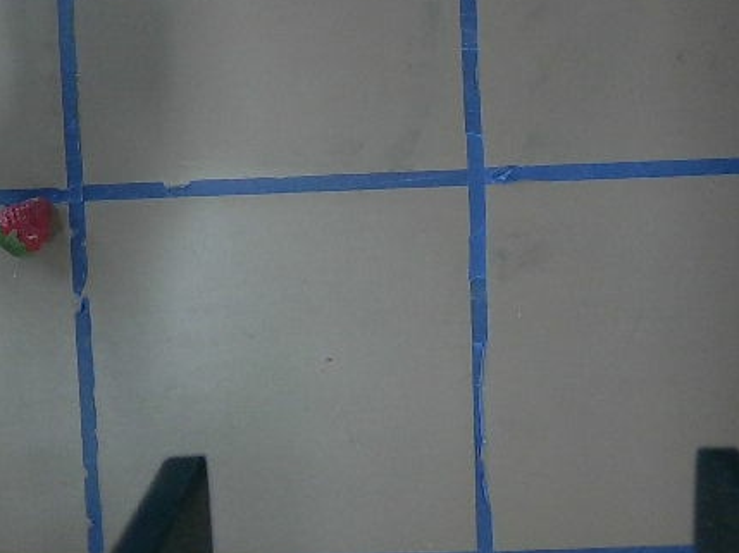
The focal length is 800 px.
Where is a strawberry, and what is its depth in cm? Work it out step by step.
Position in the image: (23, 224)
Opposite edges: (16, 203), (30, 251)
Apparent span = √((30 - 16)² + (251 - 203)²) = 50 px
Real span ≈ 2.9 cm
Depth = focal length × real span / apparent span = 800 × 2.9 / 50 = 46.4 cm
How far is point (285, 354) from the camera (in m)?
0.49
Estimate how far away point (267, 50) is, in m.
0.48
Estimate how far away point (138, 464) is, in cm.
49.5
